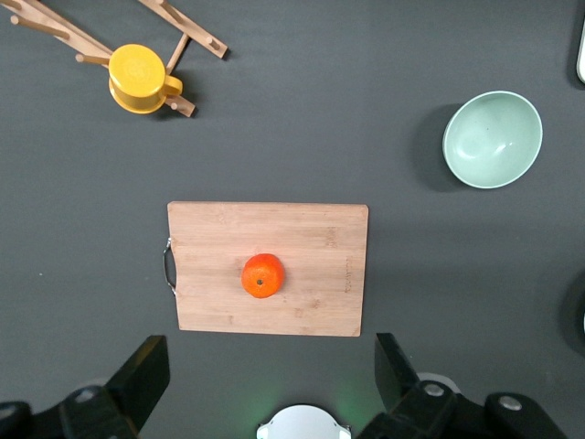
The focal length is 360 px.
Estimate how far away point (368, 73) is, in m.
0.532
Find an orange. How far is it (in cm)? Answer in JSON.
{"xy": [262, 273], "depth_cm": 55.2}
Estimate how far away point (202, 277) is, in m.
0.618
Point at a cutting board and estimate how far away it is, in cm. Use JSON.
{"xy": [317, 240], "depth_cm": 58.8}
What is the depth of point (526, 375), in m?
0.649
